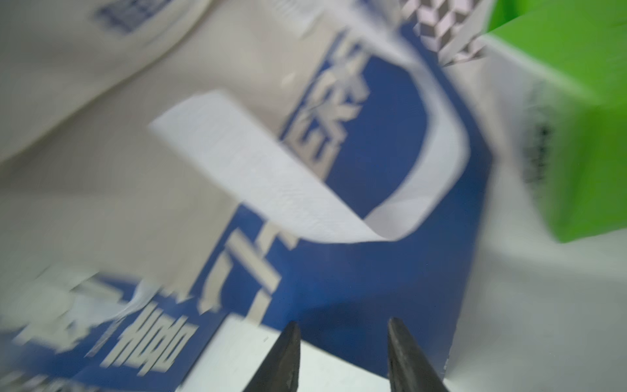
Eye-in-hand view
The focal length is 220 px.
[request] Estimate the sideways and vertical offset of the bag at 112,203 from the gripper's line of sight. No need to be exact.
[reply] 77 mm to the left and 54 mm up
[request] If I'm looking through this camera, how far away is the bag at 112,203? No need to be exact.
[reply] 75 mm
